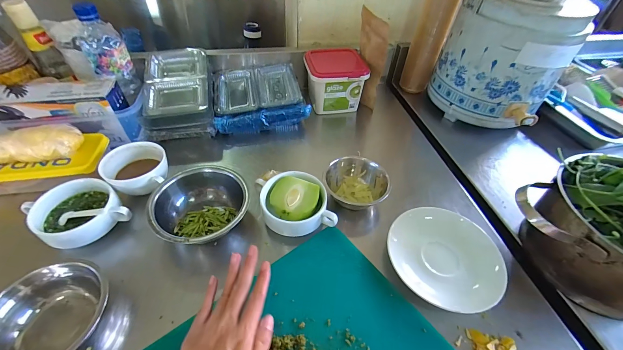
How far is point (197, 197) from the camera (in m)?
0.39
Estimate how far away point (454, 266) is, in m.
0.38
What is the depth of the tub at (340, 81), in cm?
66.0
